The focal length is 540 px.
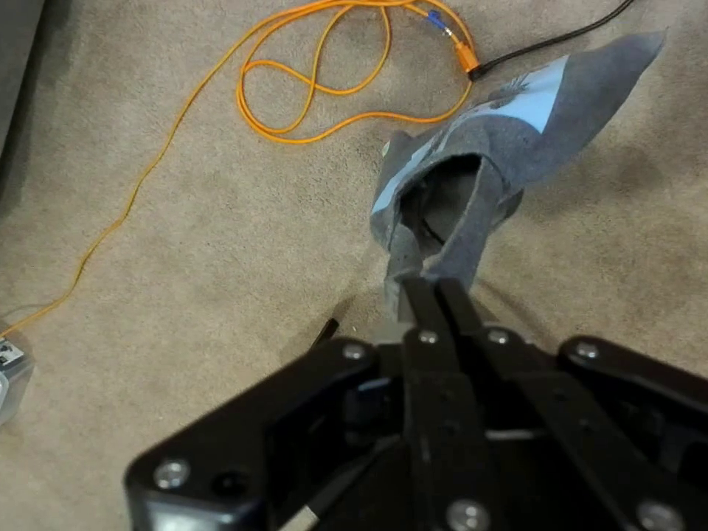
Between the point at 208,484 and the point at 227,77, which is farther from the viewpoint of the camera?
the point at 227,77

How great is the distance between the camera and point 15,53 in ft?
3.87

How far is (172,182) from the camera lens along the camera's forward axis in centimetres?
134.1

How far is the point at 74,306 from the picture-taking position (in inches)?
61.21

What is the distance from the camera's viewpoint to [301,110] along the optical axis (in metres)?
1.20

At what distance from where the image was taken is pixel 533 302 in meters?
1.22

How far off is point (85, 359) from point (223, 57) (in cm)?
99.9

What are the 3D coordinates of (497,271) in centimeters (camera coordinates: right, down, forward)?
(31.9, 1.2, 121.9)

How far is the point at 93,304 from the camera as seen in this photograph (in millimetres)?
1534

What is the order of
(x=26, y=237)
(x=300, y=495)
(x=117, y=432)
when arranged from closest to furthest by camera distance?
(x=300, y=495) → (x=26, y=237) → (x=117, y=432)

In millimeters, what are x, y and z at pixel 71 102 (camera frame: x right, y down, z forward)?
(-707, -409, 1336)

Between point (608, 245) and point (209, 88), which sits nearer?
point (608, 245)

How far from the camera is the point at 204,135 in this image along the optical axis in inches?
50.24

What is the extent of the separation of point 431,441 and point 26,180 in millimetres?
1656

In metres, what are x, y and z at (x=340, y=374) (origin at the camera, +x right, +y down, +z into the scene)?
(-0.003, 0.023, 0.112)

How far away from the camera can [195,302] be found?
1.44 m

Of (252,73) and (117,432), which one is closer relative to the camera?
(252,73)

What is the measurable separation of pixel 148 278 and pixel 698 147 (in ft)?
4.26

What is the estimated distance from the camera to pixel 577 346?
12.2 centimetres

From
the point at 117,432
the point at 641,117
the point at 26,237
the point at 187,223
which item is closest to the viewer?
the point at 641,117

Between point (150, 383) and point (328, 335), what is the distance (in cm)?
61.4

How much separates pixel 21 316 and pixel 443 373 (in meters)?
1.84

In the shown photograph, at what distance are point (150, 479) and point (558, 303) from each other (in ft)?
4.01
